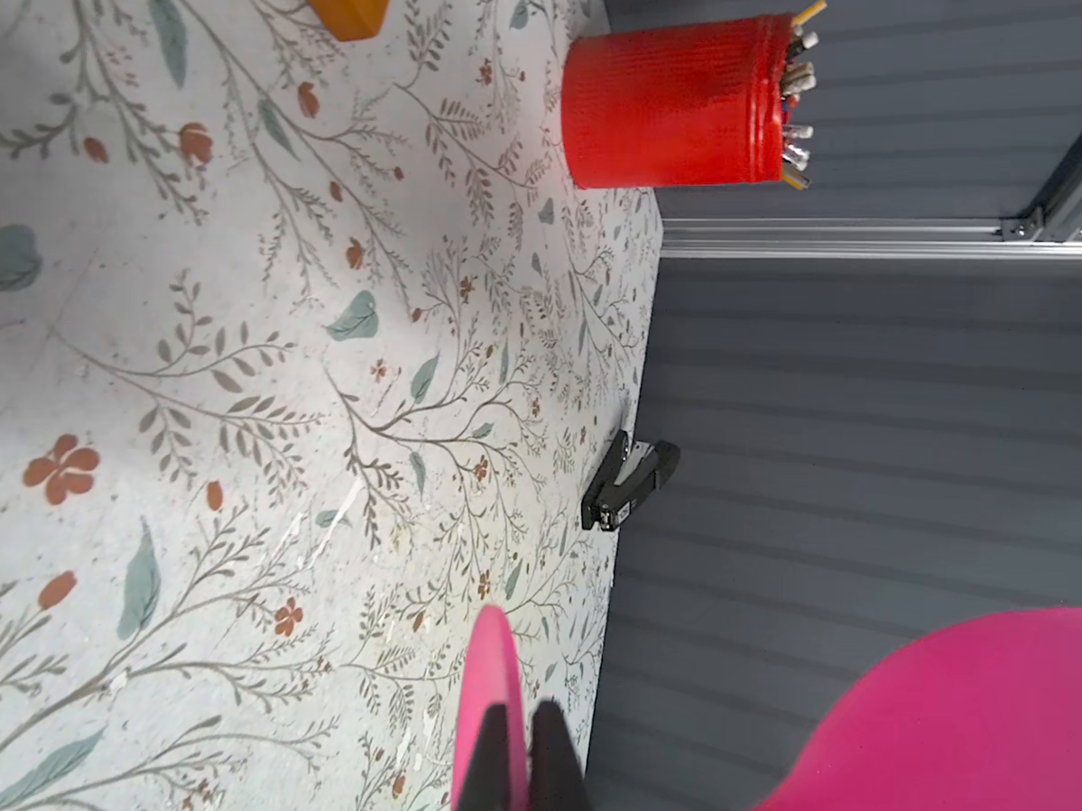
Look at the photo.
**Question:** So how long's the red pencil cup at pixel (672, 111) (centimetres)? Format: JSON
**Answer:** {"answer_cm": 14.7}

